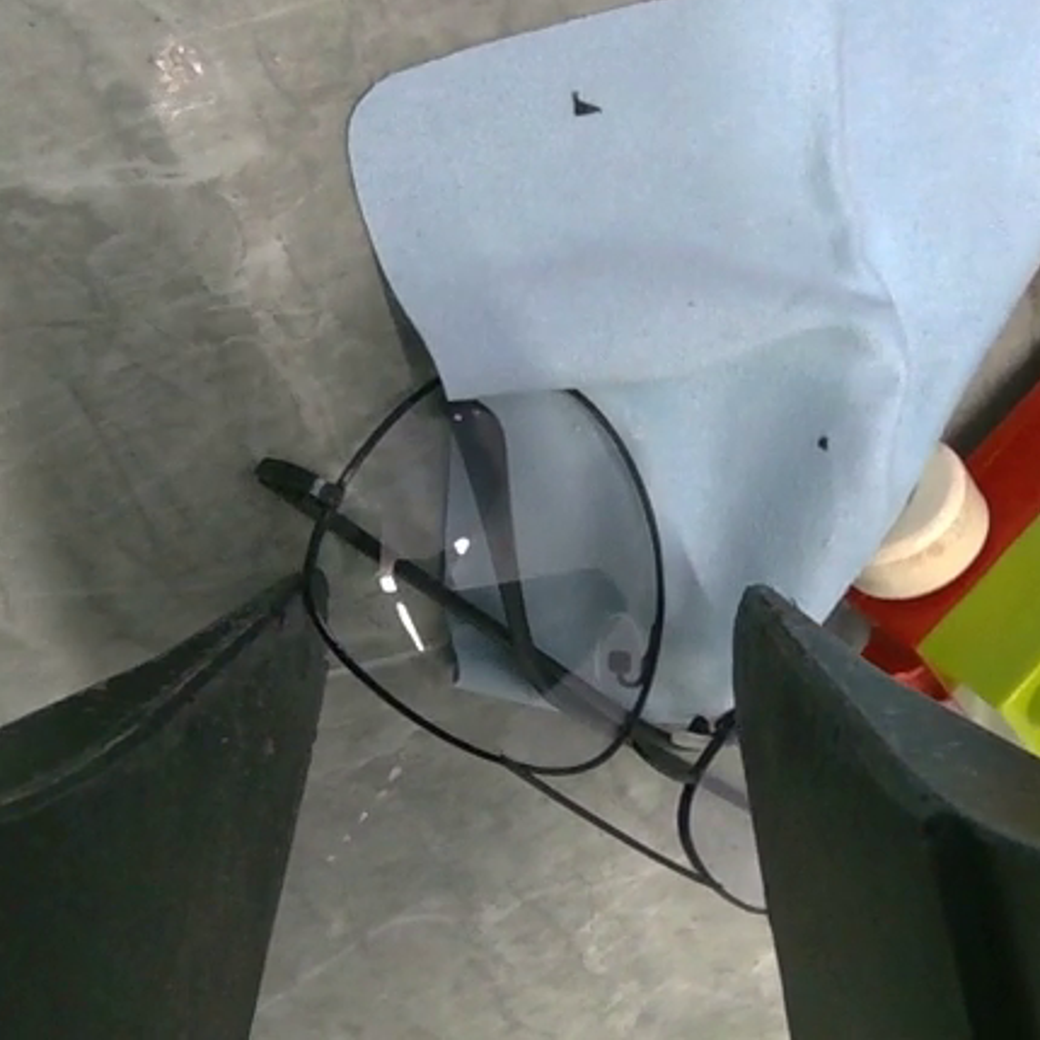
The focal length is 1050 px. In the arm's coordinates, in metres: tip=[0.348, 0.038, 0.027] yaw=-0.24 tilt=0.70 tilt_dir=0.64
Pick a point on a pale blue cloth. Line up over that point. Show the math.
Pale blue cloth: pixel (738, 252)
Spot straight below the gripper: (484, 548)
Gap right in the image ≈ 0.038 m
Gap up in the image ≈ 0.044 m
Image right, in the arm's axes = (cos(yaw), sin(yaw)) = (cos(-0.24), sin(-0.24)) = (0.971, -0.238)
Image up, in the arm's axes = (-sin(yaw), cos(yaw)) = (0.238, 0.971)
Move = gap right × image right + gap up × image up = 0.038 × (0.971, -0.238) + 0.044 × (0.238, 0.971) = (0.047, 0.034) m
New position = tip + move = (0.348, 0.038) + (0.047, 0.034) = (0.395, 0.072) m
Distance to move = √(0.047² + 0.034²) = 0.058 m
Lined up to begin with (within 0.02 m)? 0.058 ≥ 0.02, so no
